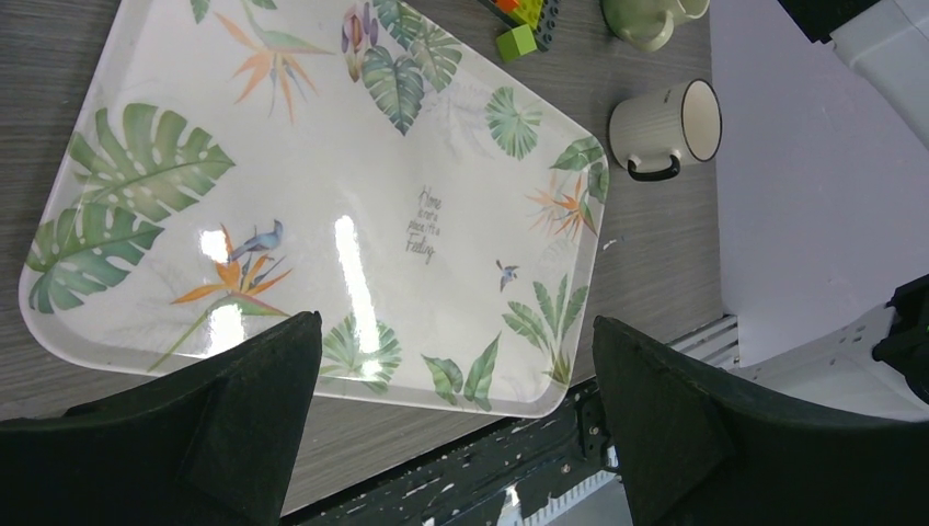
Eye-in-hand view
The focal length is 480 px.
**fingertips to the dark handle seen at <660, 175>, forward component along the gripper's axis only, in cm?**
31.4 centimetres

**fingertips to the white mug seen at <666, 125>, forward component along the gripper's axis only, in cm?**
35.2 centimetres

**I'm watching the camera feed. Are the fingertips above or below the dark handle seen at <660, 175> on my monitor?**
below

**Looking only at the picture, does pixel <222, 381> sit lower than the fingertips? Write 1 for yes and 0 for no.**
1

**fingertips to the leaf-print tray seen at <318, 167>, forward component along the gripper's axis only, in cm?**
19.5 centimetres

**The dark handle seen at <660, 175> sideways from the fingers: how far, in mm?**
211 millimetres to the right

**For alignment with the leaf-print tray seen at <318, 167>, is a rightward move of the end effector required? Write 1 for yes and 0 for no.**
0

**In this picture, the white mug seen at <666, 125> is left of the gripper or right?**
right

